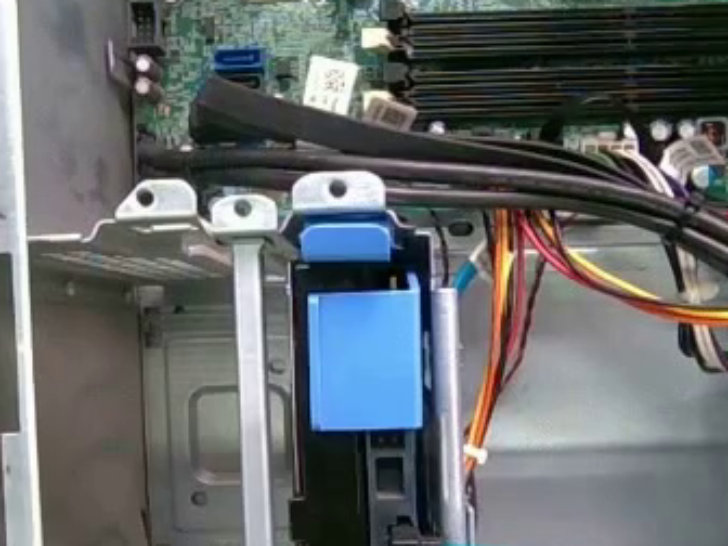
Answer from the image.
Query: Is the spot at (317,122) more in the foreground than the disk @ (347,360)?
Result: no
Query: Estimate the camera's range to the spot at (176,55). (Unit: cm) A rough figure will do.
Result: 31 cm
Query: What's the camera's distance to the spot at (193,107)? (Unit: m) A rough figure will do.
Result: 0.28 m
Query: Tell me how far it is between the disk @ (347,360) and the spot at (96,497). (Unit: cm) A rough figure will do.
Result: 13 cm
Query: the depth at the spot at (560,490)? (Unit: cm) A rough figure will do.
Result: 31 cm
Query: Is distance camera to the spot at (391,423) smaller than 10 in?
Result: yes
